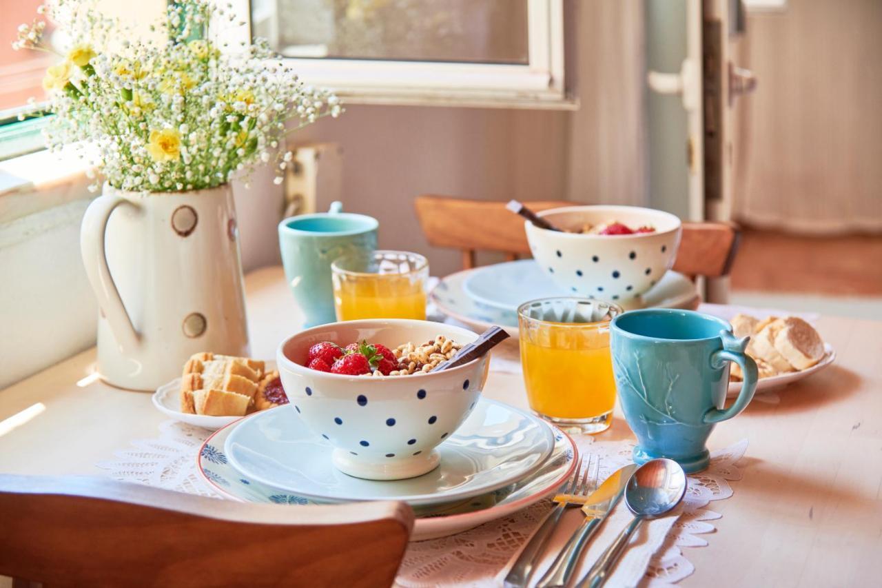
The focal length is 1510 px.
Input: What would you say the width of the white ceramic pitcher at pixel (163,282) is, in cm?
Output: 16.2 cm
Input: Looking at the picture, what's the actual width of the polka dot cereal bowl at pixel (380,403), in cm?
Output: 12.7 cm
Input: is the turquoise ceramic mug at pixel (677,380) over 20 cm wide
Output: no
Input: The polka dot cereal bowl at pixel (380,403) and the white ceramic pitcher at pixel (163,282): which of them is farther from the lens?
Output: the white ceramic pitcher
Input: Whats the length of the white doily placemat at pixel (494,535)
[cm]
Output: 40.8 cm
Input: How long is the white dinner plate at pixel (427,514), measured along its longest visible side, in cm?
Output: 23.4 cm
